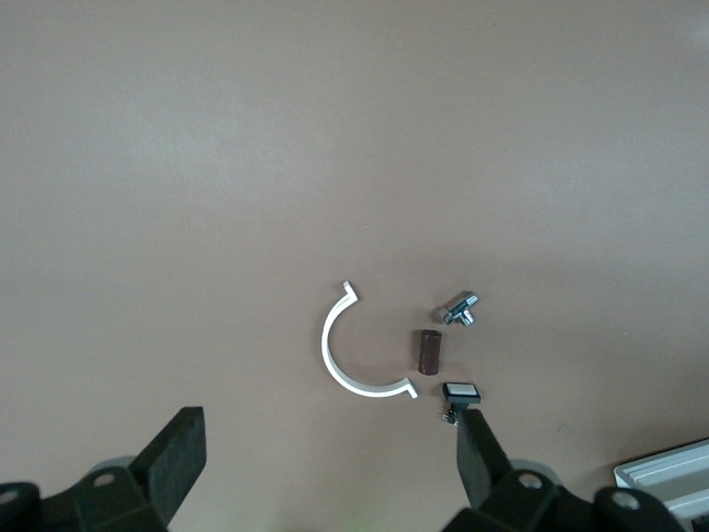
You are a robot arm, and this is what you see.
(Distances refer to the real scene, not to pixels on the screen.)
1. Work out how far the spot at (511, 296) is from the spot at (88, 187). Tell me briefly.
Roughly 623 millimetres.
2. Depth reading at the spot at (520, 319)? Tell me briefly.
Roughly 640 millimetres.
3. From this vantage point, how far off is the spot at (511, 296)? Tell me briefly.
Roughly 634 millimetres.
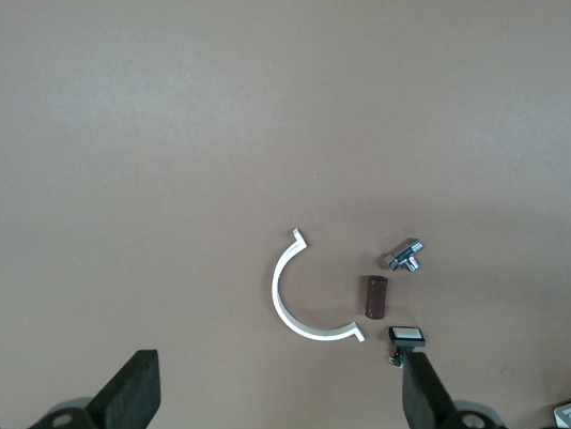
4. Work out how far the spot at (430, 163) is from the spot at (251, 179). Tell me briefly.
Roughly 265 millimetres.
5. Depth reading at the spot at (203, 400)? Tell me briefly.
Roughly 672 millimetres.
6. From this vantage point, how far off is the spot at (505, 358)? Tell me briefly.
Roughly 648 millimetres.
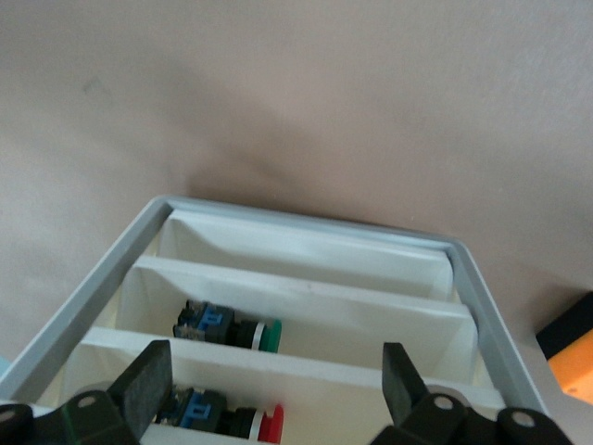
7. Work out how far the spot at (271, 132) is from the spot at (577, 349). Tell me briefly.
Roughly 339 millimetres.
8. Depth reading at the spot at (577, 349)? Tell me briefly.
Roughly 327 millimetres.
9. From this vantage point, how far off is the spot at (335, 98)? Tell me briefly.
Roughly 273 millimetres.
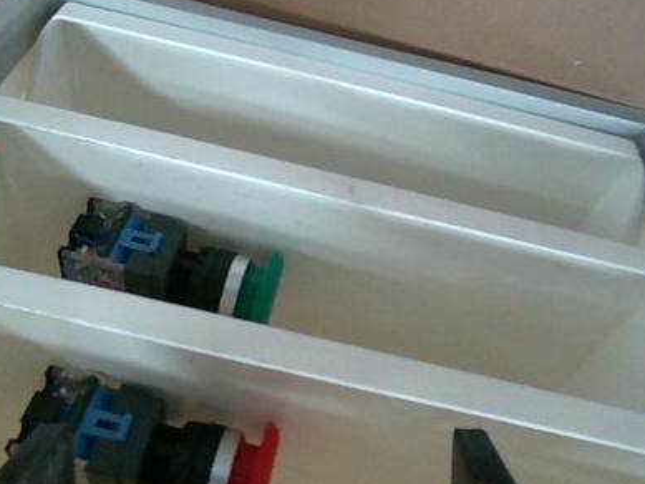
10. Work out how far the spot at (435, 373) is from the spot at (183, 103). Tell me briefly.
Roughly 164 millimetres.
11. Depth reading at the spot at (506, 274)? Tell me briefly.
Roughly 232 millimetres.
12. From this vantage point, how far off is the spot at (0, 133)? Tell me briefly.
Roughly 213 millimetres.
